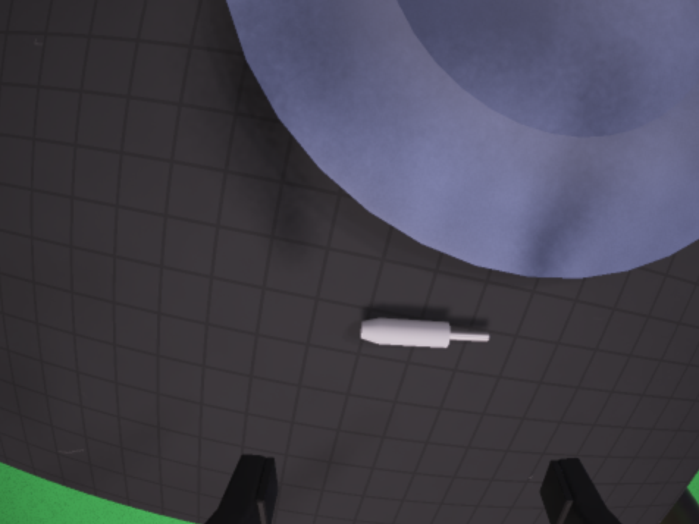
Where is the plate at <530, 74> left-right relative to the gripper fingers, and how far?
right 1.8 inches
Do you know how far the fingertips are from the plug?
2.7 inches
Q: lateral offset of the point at <502, 461> from the end effector's fingertips.
right 2.2 inches
Does the ray from the fingers go within 1.7 inches of the point at <243, 143>?
no
